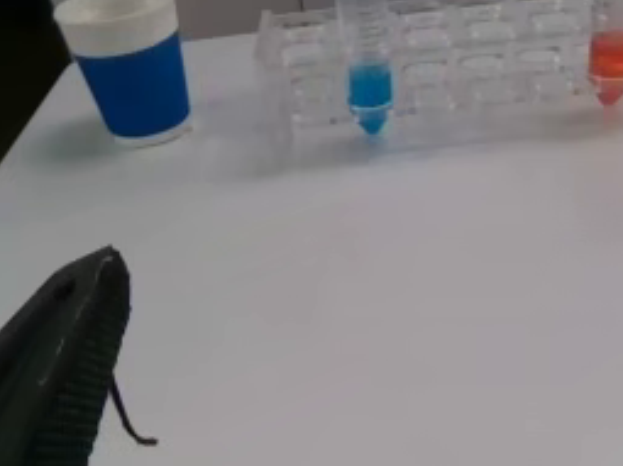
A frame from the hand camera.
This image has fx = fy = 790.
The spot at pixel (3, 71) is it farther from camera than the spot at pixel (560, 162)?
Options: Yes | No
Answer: Yes
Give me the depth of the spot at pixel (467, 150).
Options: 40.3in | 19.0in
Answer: 19.0in
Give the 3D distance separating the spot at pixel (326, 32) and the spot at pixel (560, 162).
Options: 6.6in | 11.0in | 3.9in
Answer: 6.6in
